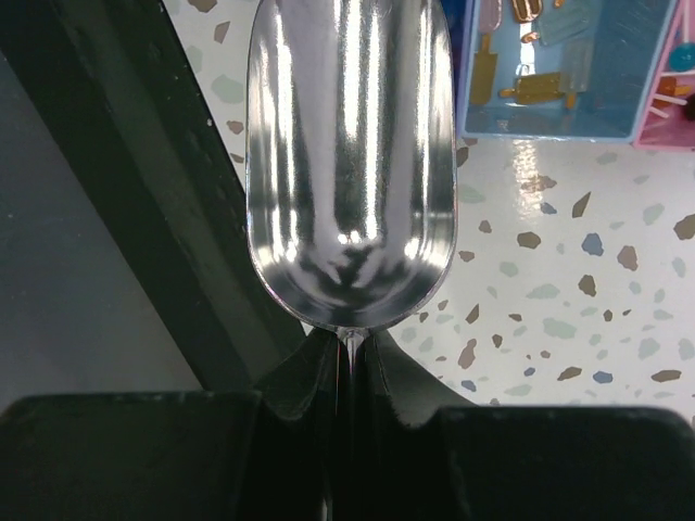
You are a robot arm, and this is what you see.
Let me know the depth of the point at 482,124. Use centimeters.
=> ~22 cm.
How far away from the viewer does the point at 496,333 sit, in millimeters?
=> ~328 mm.
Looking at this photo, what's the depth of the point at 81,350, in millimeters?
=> ~384 mm.
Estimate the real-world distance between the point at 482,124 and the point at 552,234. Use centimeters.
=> ~11 cm.
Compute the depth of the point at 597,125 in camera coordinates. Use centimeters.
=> ~21 cm.
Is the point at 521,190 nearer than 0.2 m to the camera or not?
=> Nope.
